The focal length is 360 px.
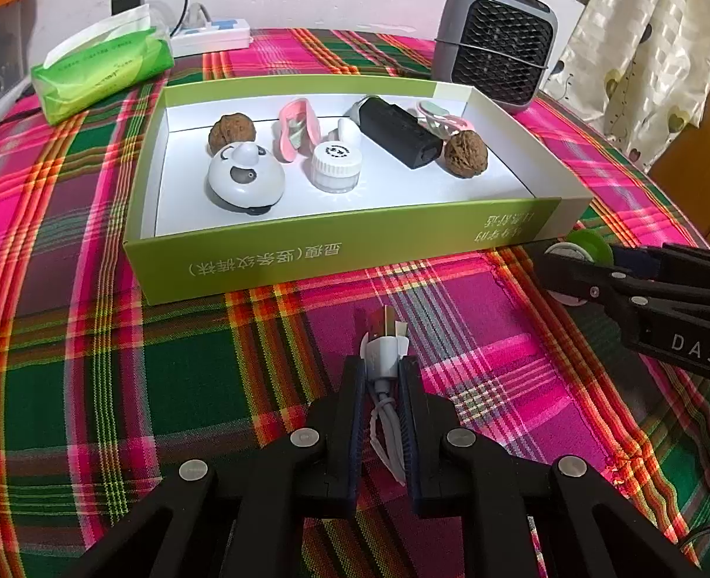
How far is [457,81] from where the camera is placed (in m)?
0.288

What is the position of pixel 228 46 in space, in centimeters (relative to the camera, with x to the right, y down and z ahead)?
(-15.4, -27.9, 33.4)

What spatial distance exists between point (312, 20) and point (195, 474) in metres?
0.605

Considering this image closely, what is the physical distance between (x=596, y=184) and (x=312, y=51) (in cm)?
34.7

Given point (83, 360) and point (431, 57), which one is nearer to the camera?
point (83, 360)

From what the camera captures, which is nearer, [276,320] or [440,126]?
[276,320]

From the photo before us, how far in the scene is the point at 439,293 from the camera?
0.527 ft

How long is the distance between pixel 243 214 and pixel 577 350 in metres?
0.179

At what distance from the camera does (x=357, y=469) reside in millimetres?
75

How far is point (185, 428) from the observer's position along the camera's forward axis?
108 millimetres

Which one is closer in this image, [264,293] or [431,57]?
[264,293]

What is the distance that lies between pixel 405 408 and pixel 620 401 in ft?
0.421

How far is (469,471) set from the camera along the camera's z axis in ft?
0.225

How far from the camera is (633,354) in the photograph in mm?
156

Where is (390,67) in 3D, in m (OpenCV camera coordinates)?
(0.036, -0.248, 0.349)

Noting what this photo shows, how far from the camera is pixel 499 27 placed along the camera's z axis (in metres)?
0.242

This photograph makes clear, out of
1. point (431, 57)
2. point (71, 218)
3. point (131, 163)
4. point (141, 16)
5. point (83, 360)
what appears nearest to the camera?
point (83, 360)

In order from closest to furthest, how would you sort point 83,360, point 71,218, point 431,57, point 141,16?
1. point 83,360
2. point 71,218
3. point 141,16
4. point 431,57

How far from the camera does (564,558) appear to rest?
4.6cm

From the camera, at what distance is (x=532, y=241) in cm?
19.6

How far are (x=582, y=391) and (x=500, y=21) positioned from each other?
0.307m

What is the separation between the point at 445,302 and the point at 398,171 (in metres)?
0.097

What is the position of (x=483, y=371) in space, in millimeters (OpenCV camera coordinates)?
(52, 34, 139)
